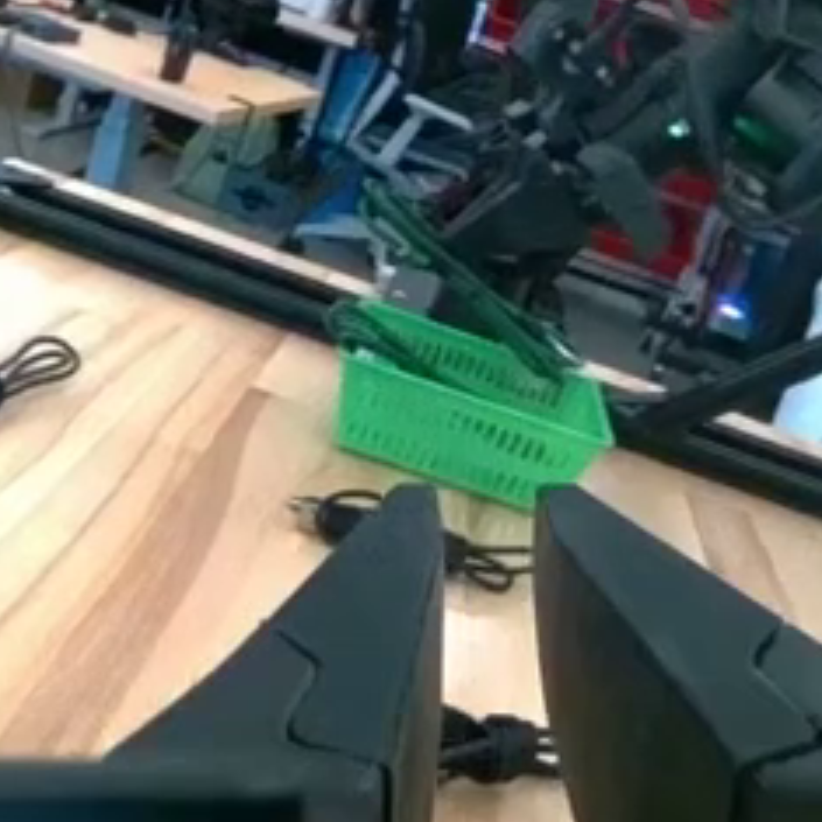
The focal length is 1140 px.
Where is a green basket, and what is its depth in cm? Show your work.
Position in the image: (501, 442)
Endpoints: (343, 370), (595, 457)
Apparent size = √((595 - 343)² + (457 - 370)²) = 267 px
True size ≈ 13.9 cm
Depth = focal length × true size / apparent size = 1140 × 13.9 / 267 = 59.3 cm
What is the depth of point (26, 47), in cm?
188.6
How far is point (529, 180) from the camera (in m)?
0.59
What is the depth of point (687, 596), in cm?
8.0
